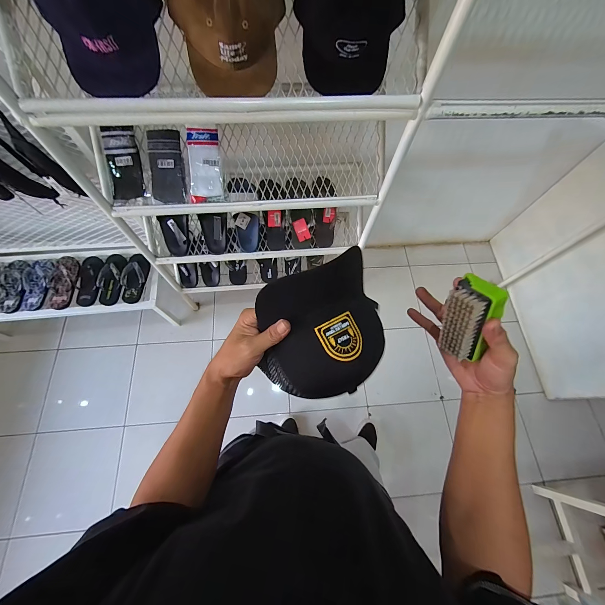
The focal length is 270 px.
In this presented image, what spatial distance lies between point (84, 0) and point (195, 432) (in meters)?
0.707

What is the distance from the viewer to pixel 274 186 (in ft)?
2.774

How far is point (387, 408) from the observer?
139.5 centimetres

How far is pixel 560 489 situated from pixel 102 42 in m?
2.339

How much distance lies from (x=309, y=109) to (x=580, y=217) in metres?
1.381

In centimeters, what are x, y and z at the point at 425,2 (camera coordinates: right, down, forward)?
(25.2, -61.3, 55.8)

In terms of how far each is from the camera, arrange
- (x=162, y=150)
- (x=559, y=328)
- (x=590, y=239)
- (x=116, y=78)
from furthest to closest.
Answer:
(x=559, y=328) > (x=590, y=239) > (x=162, y=150) > (x=116, y=78)

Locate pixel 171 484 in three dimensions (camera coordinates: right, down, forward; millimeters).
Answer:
(-166, 230, 346)

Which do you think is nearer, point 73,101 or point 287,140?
point 73,101

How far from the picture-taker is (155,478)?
0.351m

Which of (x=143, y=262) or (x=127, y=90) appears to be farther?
(x=143, y=262)

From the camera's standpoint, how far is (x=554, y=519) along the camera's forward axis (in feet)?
4.185

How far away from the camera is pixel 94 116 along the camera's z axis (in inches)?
23.49

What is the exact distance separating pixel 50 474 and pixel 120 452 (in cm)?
27.9

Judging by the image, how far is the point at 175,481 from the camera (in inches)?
13.69

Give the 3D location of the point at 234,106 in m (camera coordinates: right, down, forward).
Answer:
(-0.140, -0.405, 0.565)

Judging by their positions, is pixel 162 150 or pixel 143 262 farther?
pixel 143 262

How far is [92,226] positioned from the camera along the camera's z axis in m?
1.236

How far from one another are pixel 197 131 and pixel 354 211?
62.1cm

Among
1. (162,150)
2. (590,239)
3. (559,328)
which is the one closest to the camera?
(162,150)

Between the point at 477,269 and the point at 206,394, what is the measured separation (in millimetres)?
1863

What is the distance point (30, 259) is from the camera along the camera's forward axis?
1.294 metres

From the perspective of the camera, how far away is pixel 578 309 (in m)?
1.260
